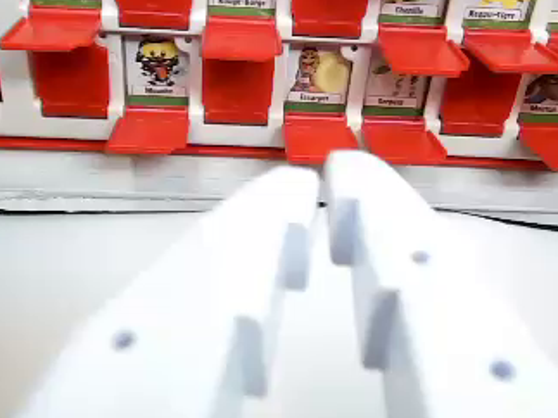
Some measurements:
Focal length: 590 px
In the depth comparison of the point at x=496, y=197 and the point at x=325, y=31, the closer one is the point at x=325, y=31.
The depth of the point at x=9, y=405 is 247mm.
Between the point at x=477, y=202 and the point at x=337, y=49, the more distant from the lens is the point at x=477, y=202.
The point at x=33, y=37 lies at roughly 190mm from the camera.
